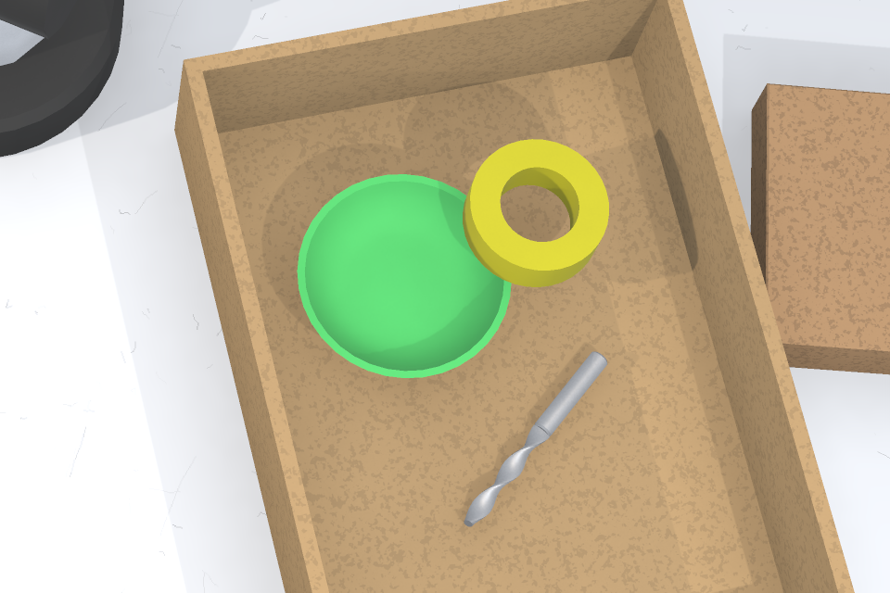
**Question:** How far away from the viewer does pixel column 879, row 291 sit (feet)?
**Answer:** It's about 4.4 feet away.

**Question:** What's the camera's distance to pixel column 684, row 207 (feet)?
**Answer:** Estimated at 4.4 feet.

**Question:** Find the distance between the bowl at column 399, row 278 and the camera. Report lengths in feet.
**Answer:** It's 4.4 feet away.

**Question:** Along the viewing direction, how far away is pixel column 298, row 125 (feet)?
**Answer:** Its depth is about 4.4 feet.

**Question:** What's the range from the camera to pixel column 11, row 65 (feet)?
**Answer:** It's 4.3 feet away.

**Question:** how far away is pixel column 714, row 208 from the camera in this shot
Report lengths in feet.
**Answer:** Approximately 4.3 feet.

